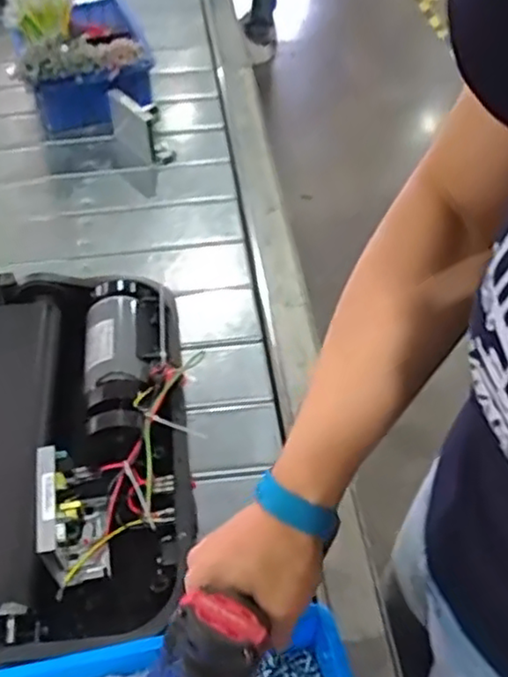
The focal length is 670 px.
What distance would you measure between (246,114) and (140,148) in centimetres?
21.8

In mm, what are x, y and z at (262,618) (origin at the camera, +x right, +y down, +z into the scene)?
(5, 170, 385)

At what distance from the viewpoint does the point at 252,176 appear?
1130 mm

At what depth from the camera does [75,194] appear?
3.603ft

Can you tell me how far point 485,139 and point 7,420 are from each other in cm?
67.8

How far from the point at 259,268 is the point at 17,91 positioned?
64.4 cm

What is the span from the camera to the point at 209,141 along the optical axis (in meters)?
1.196

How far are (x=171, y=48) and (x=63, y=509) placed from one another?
116.4cm

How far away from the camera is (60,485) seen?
0.608 m

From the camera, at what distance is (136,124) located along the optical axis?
113.8 centimetres

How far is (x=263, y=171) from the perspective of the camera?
1140 mm

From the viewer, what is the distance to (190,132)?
119.7cm

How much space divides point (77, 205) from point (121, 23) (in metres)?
0.462

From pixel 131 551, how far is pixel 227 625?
11.84 inches

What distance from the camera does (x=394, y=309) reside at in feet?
1.358

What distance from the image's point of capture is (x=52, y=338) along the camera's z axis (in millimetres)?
835

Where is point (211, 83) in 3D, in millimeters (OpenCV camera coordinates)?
(-82, -446, 1322)

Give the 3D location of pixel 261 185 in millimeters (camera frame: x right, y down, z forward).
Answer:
(7, -228, 1113)

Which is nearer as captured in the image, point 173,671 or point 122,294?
point 173,671
